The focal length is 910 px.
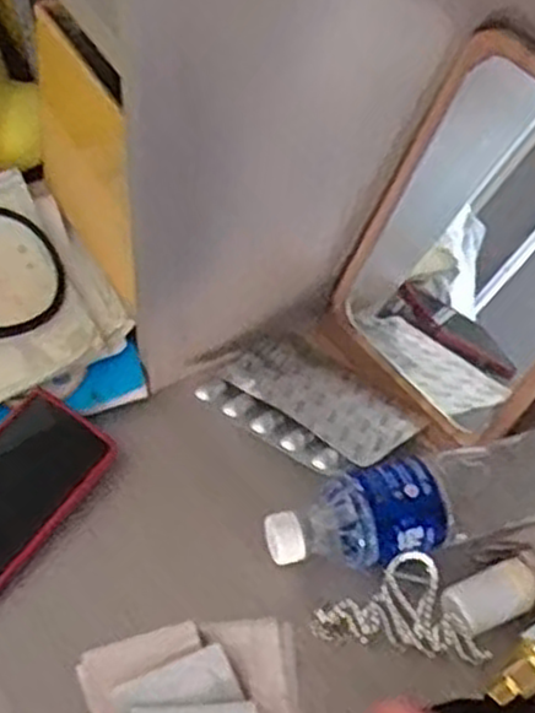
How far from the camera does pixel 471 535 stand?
0.586 meters

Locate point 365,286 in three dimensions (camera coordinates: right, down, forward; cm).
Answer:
(7.8, -5.6, 75.8)

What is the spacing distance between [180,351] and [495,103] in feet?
0.906

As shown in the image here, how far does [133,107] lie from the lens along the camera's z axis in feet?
1.550

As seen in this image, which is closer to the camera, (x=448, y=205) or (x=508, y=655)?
(x=508, y=655)

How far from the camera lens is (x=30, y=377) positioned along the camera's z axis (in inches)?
24.58

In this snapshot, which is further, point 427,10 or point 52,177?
point 52,177

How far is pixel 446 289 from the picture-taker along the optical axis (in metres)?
1.459

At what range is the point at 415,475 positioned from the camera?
1.884 feet

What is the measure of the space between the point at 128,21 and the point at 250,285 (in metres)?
0.234

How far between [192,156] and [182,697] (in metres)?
0.302

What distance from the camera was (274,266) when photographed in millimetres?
632

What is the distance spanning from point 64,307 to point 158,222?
143 millimetres

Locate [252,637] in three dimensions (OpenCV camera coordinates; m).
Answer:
(-0.006, 0.117, 0.372)

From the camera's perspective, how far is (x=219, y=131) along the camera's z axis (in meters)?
0.520

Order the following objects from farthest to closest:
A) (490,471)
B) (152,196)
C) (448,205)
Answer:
(448,205), (490,471), (152,196)

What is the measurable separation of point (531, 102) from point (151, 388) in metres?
0.338

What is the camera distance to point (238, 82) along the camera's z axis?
1.643 ft

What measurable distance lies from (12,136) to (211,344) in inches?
9.53

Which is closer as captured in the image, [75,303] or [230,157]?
[230,157]

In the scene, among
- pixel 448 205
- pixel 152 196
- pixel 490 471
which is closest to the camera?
pixel 152 196

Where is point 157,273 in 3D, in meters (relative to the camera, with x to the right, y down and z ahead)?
(-0.070, -0.053, 0.581)

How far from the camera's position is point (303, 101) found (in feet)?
1.765
